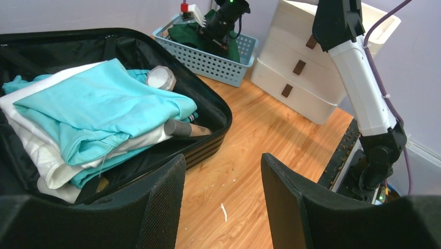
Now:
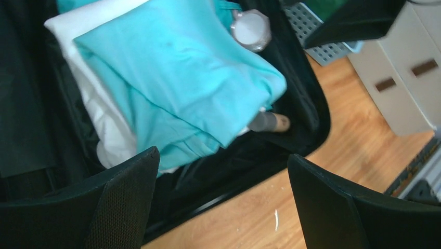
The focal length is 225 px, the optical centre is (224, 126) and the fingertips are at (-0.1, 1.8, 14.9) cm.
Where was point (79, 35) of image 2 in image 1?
[17, 100]
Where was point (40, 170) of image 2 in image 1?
out of view
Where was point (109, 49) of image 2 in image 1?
[42, 103]
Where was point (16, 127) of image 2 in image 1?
out of view
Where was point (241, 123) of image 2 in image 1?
[149, 123]
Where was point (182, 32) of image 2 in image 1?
[101, 87]
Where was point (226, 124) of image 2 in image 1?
[135, 124]
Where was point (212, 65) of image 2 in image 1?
[125, 98]
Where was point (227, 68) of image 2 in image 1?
[137, 98]
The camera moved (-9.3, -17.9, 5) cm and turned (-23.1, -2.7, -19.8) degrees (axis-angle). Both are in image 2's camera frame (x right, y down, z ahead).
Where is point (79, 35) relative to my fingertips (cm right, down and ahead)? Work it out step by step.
Match in image 1: (17, 100)
Lens distortion: small
With the camera's turn undone = (17, 100) rotated by (23.1, 2.7, 19.8) degrees = (35, -82)
Shift in y = -82 - 35 = -117 px
Pixels from centre = -82 - 126 = -208 px
Depth = (focal length * move down - pixels from centre * move ahead) / shift = (225 * (-17.9) - (-208) * 5) / (-117) = (-4027.5 - (-1040)) / (-117) = -2987.5 / (-117) = 25.5 cm
Right of the camera: about -16.7 cm
Down from the camera: about -10.6 cm
From the fingertips = (right, down, depth) - fingertips = (-16.7, -10.6, 25.5) - (-0.1, 1.8, 14.9) = (-16.6, -12.4, 10.6) cm
Is that point where the fingertips would close? no
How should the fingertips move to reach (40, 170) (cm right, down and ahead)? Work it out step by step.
Match in image 1: out of view, so can't triangulate
Depth: about 19.5 cm
Right of the camera: about -16.2 cm
Down from the camera: about 3.9 cm
From the fingertips = (right, down, depth) - fingertips = (-16.2, 3.9, 19.5) - (-0.1, 1.8, 14.9) = (-16.1, 2.1, 4.6) cm
Is that point where the fingertips would close? no
